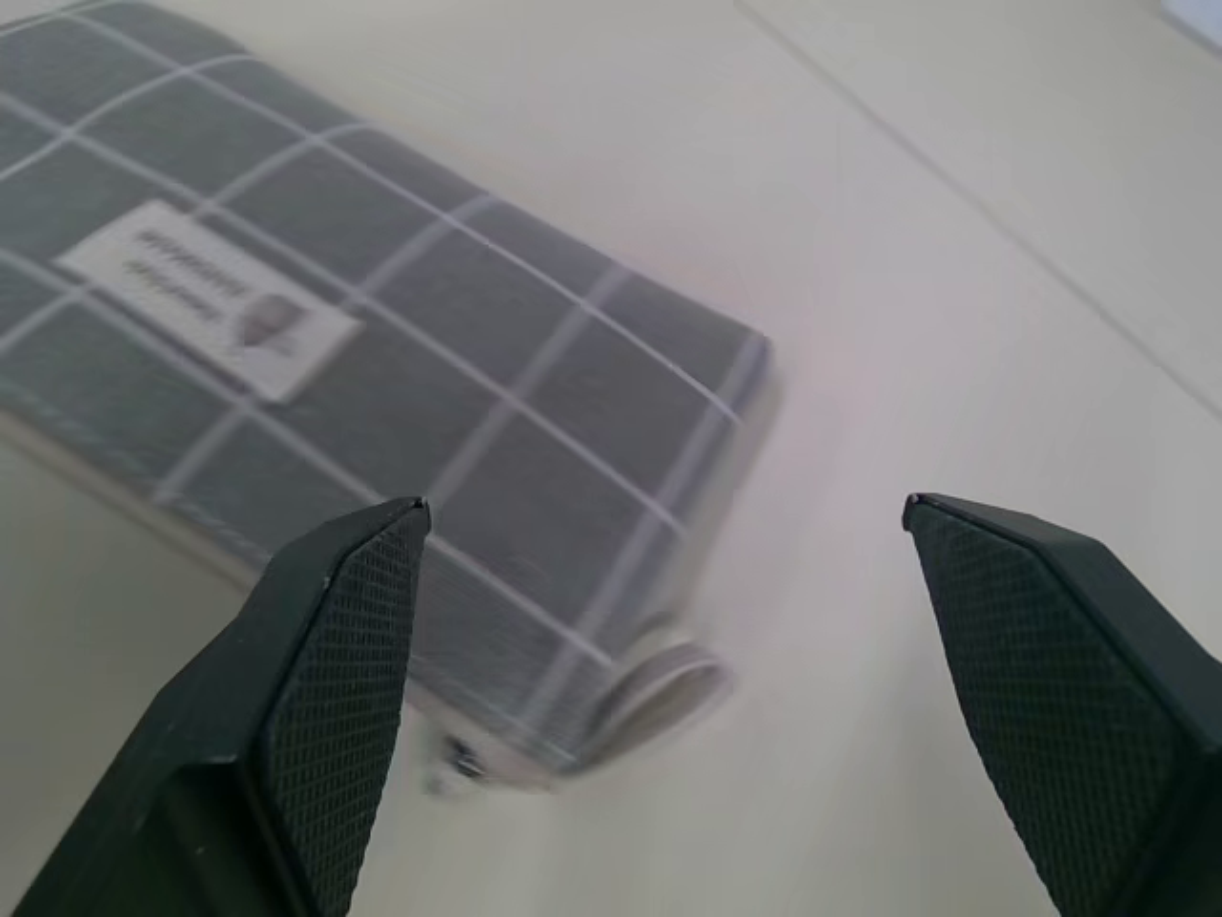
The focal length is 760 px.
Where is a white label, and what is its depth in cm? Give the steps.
Pixel: (239, 314)
Edges: (108, 226), (321, 365)
Size in the image = sqrt((321 - 108)**2 + (365 - 226)**2) = 254 px
True size ~ 5.3 cm
Distance = focal length * true size / size in the image = 760 * 5.3 / 254 = 15.9 cm
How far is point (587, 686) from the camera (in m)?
0.140
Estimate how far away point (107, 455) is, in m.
0.134
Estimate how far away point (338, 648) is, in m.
0.069
